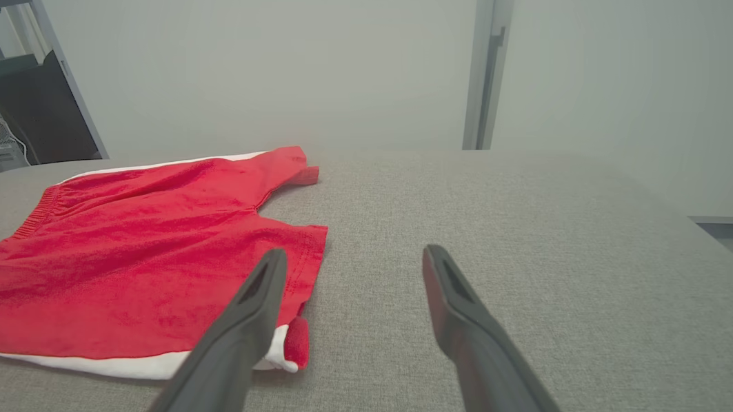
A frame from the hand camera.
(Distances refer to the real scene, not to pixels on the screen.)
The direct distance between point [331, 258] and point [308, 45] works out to 0.614 m.
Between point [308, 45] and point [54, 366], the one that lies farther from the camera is point [308, 45].
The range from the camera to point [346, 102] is 0.798 m.
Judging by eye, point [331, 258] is 0.285 m from the camera.
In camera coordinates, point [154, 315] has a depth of 0.233 m.
